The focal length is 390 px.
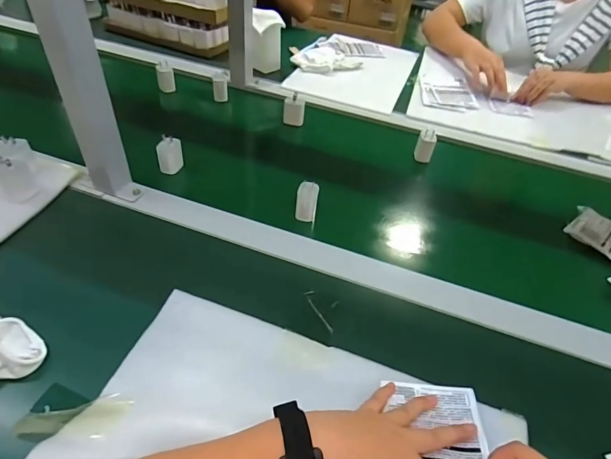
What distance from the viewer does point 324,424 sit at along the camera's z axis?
1.173 feet

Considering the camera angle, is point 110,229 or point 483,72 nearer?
point 110,229

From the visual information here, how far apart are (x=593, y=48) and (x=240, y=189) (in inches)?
39.39

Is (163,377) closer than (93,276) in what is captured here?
Yes

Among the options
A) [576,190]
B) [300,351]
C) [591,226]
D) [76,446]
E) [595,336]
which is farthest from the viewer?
[576,190]

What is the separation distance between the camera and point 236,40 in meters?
0.845

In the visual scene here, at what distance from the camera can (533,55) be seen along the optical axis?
3.543ft

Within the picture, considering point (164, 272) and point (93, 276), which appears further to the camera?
point (164, 272)

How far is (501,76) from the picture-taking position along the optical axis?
0.923m

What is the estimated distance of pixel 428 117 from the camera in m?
0.861

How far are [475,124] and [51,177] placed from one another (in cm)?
81.7

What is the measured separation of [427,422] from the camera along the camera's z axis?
397 mm

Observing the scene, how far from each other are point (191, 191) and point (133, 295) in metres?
0.206

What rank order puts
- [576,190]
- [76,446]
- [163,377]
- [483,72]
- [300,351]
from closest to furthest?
[76,446] → [163,377] → [300,351] → [576,190] → [483,72]

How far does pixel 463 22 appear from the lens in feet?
3.525

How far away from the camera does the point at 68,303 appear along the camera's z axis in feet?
1.754

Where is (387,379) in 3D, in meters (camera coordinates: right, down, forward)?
(0.089, 0.161, 0.424)

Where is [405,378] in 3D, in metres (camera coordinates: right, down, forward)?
(0.109, 0.162, 0.428)

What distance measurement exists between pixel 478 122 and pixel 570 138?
0.193 meters

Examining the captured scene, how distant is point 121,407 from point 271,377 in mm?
144

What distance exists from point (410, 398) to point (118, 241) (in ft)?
1.564

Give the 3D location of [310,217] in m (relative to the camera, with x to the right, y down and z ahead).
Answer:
(0.008, -0.019, 0.617)

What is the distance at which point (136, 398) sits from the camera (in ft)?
1.250
